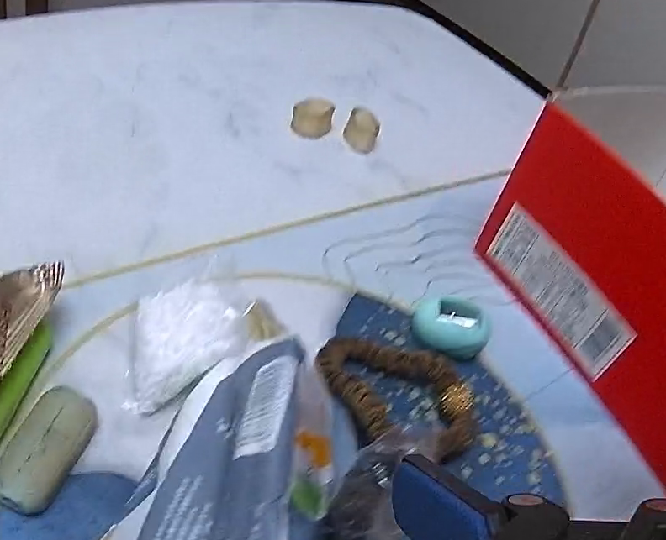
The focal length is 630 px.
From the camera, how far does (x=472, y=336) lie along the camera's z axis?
0.30 meters

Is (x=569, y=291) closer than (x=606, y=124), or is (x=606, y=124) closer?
(x=569, y=291)

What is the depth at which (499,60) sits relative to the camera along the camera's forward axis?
2365mm

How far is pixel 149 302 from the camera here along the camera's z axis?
0.827 ft

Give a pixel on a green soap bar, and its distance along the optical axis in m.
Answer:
(45, 447), 0.202 m

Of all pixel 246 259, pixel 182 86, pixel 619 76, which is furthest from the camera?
pixel 619 76

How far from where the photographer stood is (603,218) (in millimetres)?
298

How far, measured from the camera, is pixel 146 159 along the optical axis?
0.36 metres

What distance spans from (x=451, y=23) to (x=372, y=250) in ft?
8.12

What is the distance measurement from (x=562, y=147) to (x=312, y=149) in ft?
0.55

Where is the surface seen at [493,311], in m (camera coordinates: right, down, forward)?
(0.091, 0.022, 0.348)

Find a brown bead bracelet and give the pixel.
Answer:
(401, 395)

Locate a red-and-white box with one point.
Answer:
[645, 290]

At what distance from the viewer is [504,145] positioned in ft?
1.61

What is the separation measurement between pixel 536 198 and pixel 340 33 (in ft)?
1.02

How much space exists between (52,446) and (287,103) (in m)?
0.31

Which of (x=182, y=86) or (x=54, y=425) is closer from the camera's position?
(x=54, y=425)

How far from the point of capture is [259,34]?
1.696 feet

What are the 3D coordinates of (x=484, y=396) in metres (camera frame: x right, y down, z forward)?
(0.076, 0.061, 0.301)

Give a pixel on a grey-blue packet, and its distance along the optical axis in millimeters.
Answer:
(237, 474), 178 millimeters

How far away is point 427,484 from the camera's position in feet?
0.41
